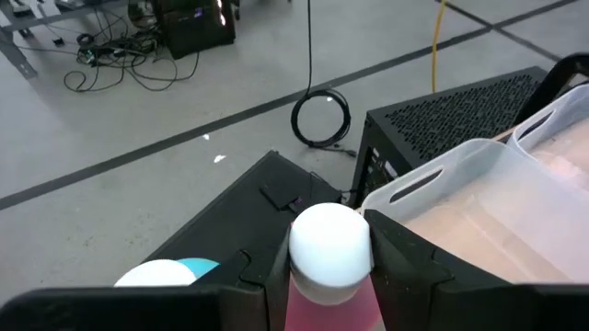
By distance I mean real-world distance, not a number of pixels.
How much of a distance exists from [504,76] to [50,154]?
199.0 centimetres

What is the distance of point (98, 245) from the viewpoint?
3.884 feet

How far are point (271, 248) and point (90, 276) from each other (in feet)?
4.40

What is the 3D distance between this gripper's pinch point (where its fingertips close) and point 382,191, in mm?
108

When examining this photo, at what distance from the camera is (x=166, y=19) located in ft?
6.10

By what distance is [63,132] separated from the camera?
1.60 meters

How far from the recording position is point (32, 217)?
50.06 inches

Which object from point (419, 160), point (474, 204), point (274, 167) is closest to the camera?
point (474, 204)

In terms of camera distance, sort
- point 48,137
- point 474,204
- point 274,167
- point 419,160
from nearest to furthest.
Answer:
point 474,204, point 419,160, point 274,167, point 48,137

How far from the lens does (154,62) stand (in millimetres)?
2017

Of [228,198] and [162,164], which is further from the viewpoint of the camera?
[162,164]

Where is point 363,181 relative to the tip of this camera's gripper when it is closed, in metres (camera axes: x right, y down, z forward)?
(0.203, 0.022, 0.839)

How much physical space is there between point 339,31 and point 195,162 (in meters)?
1.52

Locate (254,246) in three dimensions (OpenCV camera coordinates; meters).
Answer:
(-0.011, 0.020, 0.076)

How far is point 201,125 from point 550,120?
60.84 inches

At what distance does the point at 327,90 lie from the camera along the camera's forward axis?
1391 mm

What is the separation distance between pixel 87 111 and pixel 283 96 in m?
1.14

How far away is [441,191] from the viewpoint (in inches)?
10.56

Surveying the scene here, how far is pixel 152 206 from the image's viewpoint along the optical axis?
4.249ft

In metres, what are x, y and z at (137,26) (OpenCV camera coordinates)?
(-1.208, -1.081, 2.239)

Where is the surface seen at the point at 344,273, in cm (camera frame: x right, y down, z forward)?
(1.3, 2.9, 8.3)

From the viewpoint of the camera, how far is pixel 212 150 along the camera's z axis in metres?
1.50

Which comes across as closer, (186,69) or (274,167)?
(274,167)

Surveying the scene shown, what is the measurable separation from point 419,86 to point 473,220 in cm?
172.5

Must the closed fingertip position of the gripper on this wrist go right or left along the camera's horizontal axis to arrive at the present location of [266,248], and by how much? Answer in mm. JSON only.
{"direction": "left", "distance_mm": 18}

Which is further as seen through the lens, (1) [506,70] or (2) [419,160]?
(1) [506,70]

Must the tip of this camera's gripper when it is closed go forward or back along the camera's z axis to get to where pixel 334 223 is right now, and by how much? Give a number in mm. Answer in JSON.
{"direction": "back", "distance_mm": 21}
